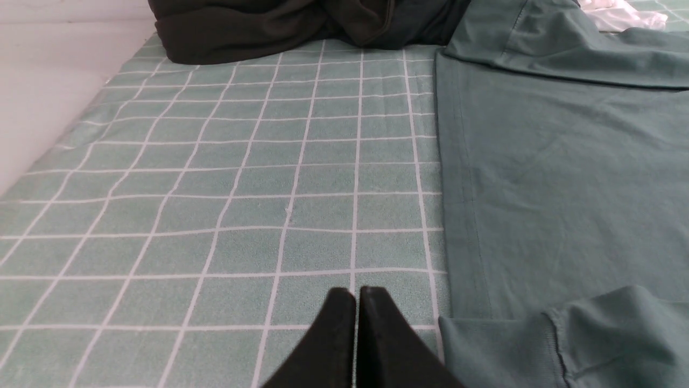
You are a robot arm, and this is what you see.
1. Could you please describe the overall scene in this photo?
A surface is covered with green fabric marked by a grid of pale lines, with a plain darker green cloth spread over the right side. A dark, bunched-up fabric item lies along the far edge, and a pale wall or panel is visible at the upper left. The dark tips of a gripper show at the bottom of the view.
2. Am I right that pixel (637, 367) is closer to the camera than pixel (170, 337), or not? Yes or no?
yes
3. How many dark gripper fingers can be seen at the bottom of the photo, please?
Two
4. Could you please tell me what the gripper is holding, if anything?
It doesn't appear to be holding anything.
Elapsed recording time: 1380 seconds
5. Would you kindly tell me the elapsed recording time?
The elapsed recording time is 1380 seconds.
